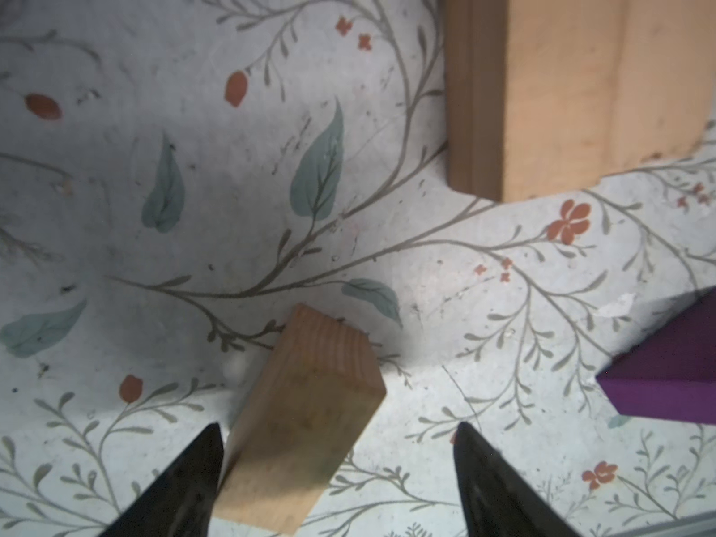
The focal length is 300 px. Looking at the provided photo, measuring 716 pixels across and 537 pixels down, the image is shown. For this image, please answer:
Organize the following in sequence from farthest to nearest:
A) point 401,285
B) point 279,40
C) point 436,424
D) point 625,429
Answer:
point 625,429 → point 436,424 → point 401,285 → point 279,40

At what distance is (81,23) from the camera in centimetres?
7.0

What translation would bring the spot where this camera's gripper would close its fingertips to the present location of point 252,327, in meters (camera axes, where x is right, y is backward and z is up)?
(-0.030, -0.009, 0.032)

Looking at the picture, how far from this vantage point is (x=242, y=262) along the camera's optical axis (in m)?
0.095

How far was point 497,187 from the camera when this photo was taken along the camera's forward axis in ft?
0.244

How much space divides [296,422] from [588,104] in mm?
100

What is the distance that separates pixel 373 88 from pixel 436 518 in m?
0.181

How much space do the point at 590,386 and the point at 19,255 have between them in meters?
0.217

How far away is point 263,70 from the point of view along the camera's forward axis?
80 mm

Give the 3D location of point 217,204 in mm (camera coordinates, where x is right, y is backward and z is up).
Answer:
(-43, -89, 18)

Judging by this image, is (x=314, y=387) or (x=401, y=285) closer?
(x=314, y=387)

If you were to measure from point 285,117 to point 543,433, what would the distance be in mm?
165

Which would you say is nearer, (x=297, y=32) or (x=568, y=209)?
(x=297, y=32)

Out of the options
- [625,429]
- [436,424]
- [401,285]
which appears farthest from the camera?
[625,429]

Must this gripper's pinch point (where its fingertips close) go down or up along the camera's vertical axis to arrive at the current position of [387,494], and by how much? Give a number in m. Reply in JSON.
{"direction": "down", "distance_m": 0.047}

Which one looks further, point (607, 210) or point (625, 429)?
point (625, 429)

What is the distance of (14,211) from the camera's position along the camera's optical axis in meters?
0.079

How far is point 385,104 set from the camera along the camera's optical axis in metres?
0.088

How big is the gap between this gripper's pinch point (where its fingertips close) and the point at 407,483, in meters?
0.070

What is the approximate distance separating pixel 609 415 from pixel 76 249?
0.727 ft

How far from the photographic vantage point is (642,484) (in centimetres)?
17.1

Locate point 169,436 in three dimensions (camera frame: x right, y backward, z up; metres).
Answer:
(-0.073, -0.112, -0.060)

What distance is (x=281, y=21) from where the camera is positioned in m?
0.077

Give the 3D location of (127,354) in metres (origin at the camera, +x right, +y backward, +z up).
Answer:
(-0.080, -0.098, -0.028)

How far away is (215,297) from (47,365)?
61 millimetres

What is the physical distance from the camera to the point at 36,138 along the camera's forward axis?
75 mm

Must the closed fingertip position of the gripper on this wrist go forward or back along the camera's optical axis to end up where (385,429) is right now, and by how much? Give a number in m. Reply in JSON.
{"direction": "forward", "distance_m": 0.035}
